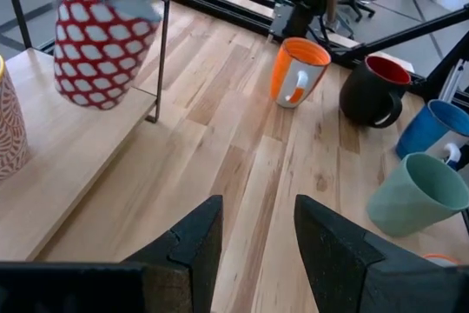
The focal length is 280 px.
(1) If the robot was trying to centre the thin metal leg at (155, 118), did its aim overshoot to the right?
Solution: yes
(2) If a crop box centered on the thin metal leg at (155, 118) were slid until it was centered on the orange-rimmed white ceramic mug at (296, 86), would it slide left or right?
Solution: right
